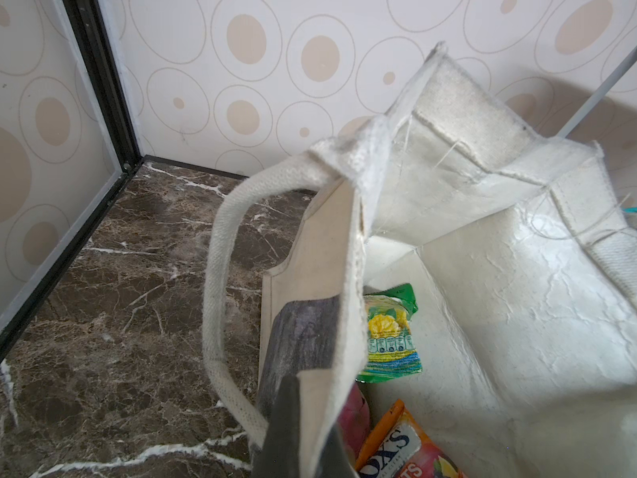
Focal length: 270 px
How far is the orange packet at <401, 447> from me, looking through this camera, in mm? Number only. 245
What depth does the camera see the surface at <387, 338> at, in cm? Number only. 25.5
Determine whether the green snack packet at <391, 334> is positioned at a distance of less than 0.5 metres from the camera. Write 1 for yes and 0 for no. 1
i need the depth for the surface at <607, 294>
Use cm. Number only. 20.0
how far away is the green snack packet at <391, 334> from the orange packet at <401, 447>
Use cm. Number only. 9.1
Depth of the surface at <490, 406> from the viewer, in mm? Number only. 268
